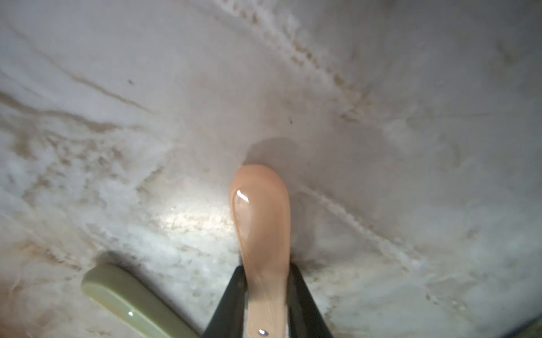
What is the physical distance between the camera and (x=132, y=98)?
0.224ft

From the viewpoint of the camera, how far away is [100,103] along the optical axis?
0.228 ft

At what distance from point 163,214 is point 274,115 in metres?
0.065

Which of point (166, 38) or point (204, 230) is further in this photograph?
point (204, 230)

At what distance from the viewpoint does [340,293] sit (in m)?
0.098

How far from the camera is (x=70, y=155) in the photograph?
0.079 m

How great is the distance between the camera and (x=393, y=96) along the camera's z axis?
62 mm

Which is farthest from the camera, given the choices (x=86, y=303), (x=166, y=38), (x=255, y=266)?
(x=86, y=303)

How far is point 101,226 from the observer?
9.2 cm

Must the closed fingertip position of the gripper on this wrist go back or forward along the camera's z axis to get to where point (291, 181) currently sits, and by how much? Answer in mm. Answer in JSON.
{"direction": "back", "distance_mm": 19}

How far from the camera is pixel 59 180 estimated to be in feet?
0.275

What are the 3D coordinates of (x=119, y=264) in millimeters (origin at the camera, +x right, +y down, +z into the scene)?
(-79, 48, 102)

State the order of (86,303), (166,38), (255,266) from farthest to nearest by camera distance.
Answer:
1. (86,303)
2. (255,266)
3. (166,38)

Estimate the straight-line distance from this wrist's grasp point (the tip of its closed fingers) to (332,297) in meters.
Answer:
0.036

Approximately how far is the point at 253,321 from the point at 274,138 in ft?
0.292

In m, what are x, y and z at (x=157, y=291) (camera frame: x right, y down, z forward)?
(-0.062, 0.065, 0.108)

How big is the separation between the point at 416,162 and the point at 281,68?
0.058 m

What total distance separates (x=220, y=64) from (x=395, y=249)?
10.1 cm

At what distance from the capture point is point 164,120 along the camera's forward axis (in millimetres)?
70

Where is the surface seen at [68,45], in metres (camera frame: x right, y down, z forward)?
(-0.066, -0.038, 0.063)

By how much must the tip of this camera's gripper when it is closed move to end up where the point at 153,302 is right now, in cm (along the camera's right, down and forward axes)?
(-6.3, 1.8, 0.9)

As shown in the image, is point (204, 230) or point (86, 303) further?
point (86, 303)

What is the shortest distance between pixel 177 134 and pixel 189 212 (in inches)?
1.31

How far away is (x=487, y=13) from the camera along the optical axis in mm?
53

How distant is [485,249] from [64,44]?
0.178 m

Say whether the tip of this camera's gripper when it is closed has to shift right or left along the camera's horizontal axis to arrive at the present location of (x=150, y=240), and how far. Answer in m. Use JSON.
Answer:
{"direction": "left", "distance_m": 0.058}
